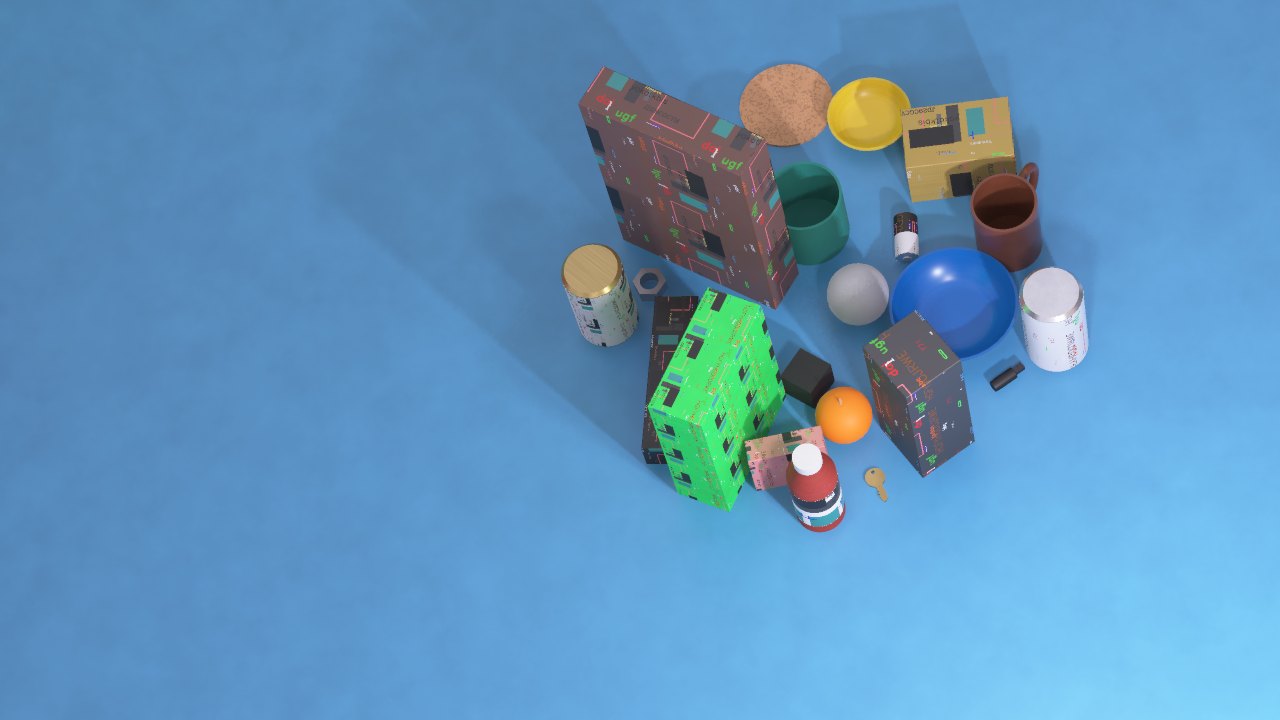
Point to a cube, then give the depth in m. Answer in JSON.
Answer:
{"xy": [807, 378], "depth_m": 3.882}

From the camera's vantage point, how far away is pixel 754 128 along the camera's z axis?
407.1 centimetres

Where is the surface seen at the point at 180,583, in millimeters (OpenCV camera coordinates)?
(-492, 239, 3932)

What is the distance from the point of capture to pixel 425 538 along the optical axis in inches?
153.97

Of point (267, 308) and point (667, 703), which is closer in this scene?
point (667, 703)

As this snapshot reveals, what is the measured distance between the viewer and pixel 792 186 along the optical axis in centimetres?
398.9

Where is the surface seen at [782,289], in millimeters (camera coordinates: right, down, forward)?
(154, -76, 3959)

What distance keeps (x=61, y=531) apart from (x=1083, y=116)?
47.30 inches

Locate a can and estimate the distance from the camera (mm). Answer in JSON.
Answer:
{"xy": [600, 294], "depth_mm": 3874}

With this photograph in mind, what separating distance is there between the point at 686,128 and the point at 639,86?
0.239ft

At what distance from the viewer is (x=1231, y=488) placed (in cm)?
379.2

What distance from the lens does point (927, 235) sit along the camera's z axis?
3981mm

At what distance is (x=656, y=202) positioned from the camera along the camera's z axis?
3891 millimetres

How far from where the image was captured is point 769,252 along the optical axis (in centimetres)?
387.6

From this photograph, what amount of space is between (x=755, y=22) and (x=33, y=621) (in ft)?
3.418

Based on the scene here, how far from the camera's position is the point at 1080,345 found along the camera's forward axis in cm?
384.9

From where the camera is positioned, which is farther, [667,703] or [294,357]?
[294,357]

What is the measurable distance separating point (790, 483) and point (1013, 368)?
11.45 inches
